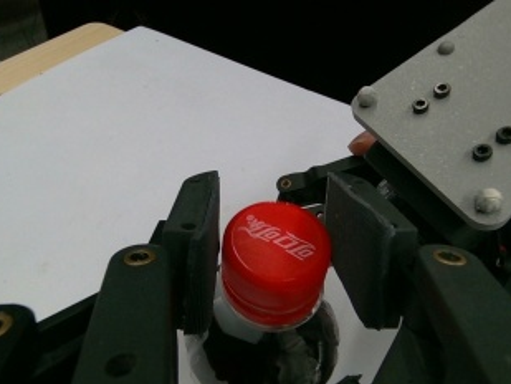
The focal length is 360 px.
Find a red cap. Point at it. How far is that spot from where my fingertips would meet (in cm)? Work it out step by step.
Where the fingertips would meet: at (280, 219), depth ≈ 11.2 cm
Red cap: at (275, 252), depth ≈ 9.6 cm
Forward = object depth - fingertip depth = 9.6 - 11.2 = -1.6 cm
Right of the fingertips ≈ -0.3 cm
Down from the fingertips ≈ 0.8 cm
Straight-line distance = √(forward² + right² + down²) = √((-1.6)² + (-0.3)² + 0.8²) = 1.8 cm
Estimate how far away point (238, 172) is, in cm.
38.4
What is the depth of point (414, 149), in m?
0.113
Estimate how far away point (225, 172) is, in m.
0.382
